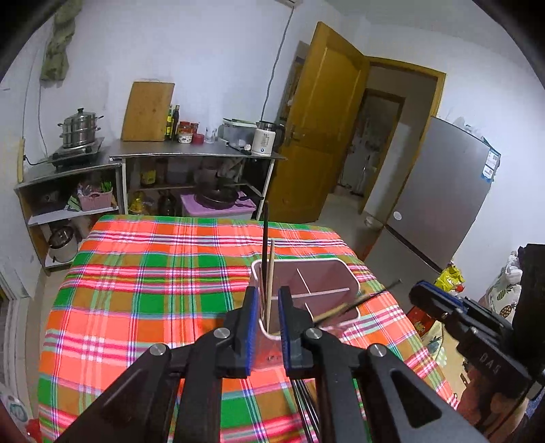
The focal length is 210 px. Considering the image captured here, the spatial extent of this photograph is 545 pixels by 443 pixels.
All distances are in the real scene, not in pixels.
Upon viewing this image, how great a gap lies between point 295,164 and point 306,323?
1.756 m

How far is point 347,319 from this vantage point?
277 millimetres

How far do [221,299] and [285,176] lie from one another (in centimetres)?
151.0

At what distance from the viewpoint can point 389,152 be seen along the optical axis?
251.5cm

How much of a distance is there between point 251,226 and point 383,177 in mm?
2859

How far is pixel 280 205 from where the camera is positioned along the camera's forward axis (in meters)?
1.882

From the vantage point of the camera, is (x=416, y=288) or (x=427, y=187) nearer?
(x=416, y=288)

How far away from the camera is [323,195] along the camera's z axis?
2215 millimetres

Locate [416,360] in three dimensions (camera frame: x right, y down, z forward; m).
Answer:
(0.317, 0.265, 0.313)

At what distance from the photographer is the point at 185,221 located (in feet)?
1.784

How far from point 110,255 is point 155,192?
48.96 inches

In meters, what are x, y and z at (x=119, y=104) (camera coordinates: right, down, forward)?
(-1.034, -0.920, 0.928)

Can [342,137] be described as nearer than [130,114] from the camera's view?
No

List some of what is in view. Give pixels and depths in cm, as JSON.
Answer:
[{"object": "grey fridge", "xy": [443, 191], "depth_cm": 83.8}, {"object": "plaid tablecloth", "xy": [153, 273], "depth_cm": 35.3}, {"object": "pink utensil holder", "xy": [336, 269], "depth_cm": 31.5}, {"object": "wooden chopstick", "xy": [271, 273], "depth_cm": 22.3}, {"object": "black chopstick", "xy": [265, 239], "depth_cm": 21.1}]

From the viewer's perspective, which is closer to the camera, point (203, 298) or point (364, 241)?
point (203, 298)

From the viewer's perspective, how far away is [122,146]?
3.213 ft

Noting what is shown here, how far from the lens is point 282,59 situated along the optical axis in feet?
4.362

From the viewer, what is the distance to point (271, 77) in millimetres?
1415
